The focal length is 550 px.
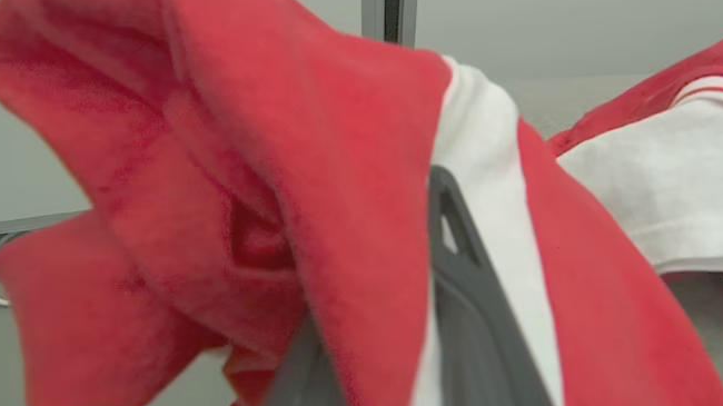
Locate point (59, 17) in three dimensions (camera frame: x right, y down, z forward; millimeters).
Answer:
(-43, -27, 79)

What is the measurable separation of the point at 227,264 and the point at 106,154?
0.026m

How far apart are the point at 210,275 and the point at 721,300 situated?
25.7cm

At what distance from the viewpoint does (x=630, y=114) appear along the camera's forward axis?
0.274 metres

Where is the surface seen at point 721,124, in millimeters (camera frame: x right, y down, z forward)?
(137, -30, 193)

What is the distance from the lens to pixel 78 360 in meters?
0.083

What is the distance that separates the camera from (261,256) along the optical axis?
0.254 ft

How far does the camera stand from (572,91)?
445mm

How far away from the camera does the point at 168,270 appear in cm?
7.8

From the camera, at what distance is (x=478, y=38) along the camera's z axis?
2.402ft

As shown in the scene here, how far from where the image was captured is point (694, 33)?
0.784 meters

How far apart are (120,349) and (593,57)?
834mm

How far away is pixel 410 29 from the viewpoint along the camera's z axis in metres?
0.707

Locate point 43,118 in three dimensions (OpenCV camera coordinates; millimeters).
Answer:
(-47, -13, 83)

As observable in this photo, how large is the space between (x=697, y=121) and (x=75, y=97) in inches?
8.27

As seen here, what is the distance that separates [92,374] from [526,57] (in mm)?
773

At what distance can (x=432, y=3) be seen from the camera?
690 millimetres
